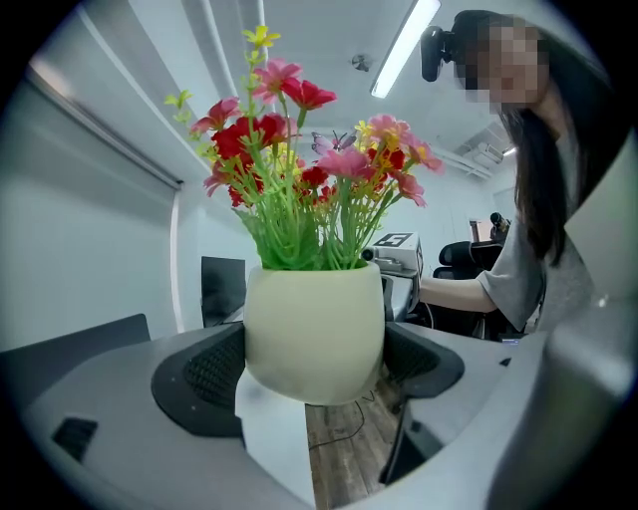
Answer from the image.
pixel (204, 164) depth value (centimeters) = 88.7
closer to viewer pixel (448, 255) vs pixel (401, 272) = pixel (401, 272)
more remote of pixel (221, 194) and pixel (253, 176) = pixel (221, 194)
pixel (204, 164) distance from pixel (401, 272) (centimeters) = 139.8
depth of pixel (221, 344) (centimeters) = 5.1
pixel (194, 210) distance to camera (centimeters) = 86.6
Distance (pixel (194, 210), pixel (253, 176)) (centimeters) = 119.9
